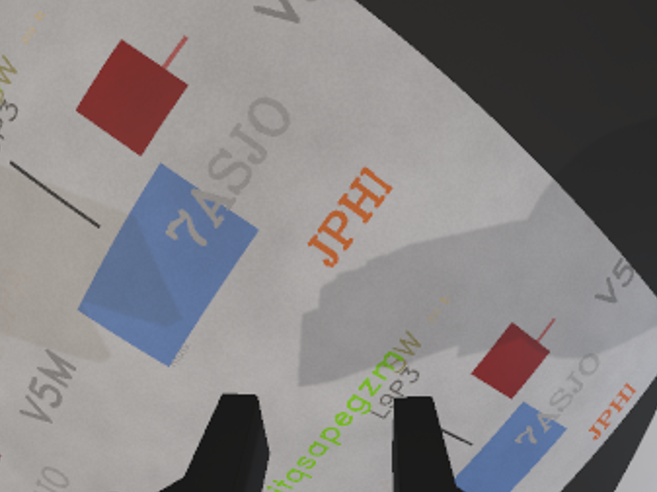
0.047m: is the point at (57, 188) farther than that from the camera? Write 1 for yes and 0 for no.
1
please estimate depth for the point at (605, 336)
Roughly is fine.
14cm
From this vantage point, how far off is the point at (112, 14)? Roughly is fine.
10cm
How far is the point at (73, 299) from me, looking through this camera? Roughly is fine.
11cm
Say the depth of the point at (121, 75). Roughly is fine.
10cm
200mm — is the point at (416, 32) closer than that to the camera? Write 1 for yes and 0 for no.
1
